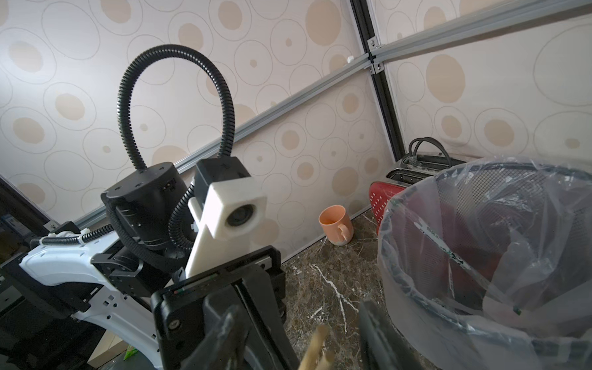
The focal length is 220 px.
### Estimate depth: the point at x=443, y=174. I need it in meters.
It's 0.329 m away.

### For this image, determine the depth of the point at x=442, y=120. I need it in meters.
I'd say 0.564 m.

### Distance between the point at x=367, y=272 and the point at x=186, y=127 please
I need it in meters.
Somewhere around 0.616 m.

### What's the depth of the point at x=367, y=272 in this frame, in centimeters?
The camera is 58.0 cm from the point at x=367, y=272.

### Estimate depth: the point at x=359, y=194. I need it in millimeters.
I'd say 828 mm.

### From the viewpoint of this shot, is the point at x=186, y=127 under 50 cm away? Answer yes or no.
No

